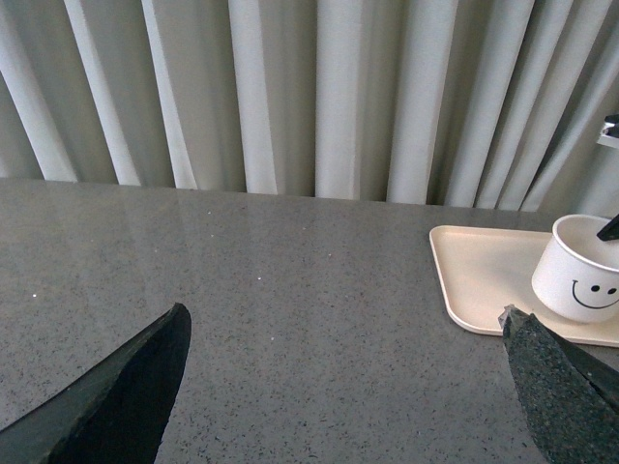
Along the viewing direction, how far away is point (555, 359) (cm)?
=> 7.9 cm
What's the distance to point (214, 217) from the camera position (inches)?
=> 25.1 in
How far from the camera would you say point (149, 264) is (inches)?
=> 20.6 in
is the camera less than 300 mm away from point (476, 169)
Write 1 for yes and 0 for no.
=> 0
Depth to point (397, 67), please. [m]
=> 0.590 m
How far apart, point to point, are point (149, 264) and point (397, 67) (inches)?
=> 18.3 in
